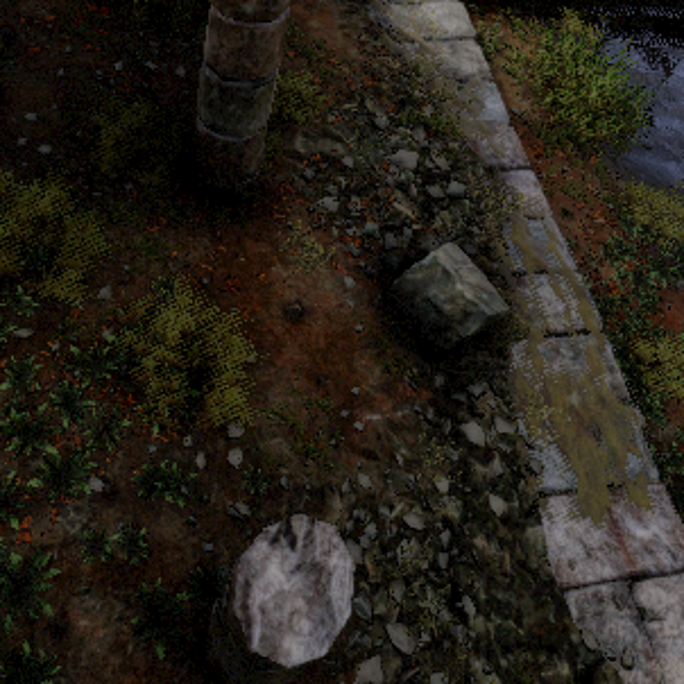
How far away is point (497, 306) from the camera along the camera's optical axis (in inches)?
226

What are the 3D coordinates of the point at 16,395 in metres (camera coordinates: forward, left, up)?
(4.23, 1.91, -0.29)

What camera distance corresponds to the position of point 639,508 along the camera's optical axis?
5751 mm

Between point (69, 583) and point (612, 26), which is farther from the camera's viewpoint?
point (612, 26)

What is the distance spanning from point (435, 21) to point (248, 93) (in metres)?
4.35

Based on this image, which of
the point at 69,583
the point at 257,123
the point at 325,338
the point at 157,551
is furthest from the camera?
the point at 325,338

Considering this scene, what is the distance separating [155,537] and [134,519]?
0.52ft

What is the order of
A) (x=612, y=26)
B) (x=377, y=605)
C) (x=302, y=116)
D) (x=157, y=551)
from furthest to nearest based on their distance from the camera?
1. (x=612, y=26)
2. (x=302, y=116)
3. (x=377, y=605)
4. (x=157, y=551)

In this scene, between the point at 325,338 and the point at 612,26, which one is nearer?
the point at 325,338

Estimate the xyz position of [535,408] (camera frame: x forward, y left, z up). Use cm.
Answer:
(597, -150, -47)

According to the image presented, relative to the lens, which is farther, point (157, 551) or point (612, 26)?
point (612, 26)

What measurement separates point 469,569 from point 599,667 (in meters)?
1.00

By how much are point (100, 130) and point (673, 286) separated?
18.6 ft

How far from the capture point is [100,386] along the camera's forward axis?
15.0 feet

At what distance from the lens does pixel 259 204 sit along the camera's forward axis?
594cm

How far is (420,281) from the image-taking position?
5.71m

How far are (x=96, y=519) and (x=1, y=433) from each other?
73 centimetres

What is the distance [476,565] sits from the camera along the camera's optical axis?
5.19 meters

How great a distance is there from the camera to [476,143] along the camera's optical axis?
7448 millimetres

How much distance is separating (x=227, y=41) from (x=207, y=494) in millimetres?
2847

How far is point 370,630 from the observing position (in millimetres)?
4701

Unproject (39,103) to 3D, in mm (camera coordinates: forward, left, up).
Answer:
(5423, 2426, 1916)

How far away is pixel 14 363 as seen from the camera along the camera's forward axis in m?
4.30
